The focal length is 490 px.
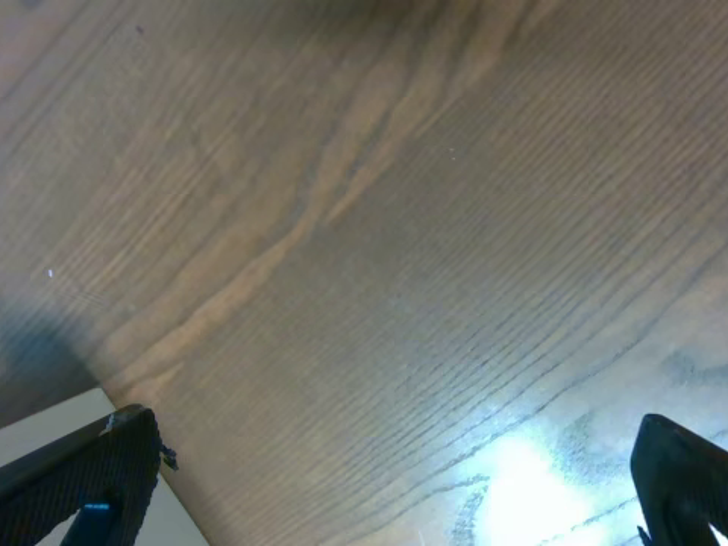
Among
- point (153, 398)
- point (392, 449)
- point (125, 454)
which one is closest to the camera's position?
point (125, 454)

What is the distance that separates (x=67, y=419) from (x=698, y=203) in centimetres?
40.0

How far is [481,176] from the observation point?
271 mm

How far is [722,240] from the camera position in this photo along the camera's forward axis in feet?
0.787

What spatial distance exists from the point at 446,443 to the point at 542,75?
0.713ft

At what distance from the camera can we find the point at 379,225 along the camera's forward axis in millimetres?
292

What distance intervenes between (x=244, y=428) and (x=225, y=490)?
5.1cm

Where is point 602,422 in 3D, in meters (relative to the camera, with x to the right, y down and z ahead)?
(0.134, 0.084, 0.268)

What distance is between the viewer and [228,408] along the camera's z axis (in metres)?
0.339

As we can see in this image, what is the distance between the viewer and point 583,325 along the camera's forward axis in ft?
0.870

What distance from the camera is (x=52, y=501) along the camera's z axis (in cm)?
7.3

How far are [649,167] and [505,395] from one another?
0.480ft

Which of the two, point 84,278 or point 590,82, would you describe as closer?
point 590,82

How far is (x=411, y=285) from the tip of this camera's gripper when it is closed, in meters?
0.199

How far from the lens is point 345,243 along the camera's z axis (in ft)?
0.983

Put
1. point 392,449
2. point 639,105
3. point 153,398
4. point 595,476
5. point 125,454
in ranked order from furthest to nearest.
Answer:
point 153,398
point 392,449
point 595,476
point 639,105
point 125,454

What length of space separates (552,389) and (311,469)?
163 mm

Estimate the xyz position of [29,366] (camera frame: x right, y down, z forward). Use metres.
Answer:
(-0.253, 0.071, 0.385)

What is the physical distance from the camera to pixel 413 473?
1.002 ft

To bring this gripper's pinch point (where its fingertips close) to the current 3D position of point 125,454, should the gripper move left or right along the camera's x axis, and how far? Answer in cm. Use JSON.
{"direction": "left", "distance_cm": 4.7}

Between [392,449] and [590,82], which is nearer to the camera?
[590,82]

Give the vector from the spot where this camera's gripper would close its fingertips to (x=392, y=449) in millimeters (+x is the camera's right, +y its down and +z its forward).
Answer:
(13, 76, 213)

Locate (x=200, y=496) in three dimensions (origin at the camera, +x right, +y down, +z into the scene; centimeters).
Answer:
(-11.5, 15.9, 35.5)

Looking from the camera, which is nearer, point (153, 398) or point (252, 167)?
point (252, 167)

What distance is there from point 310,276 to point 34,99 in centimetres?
23.7

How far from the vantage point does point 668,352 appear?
0.254 meters

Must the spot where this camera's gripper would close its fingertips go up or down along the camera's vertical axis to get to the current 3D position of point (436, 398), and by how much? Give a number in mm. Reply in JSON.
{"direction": "down", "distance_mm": 41}
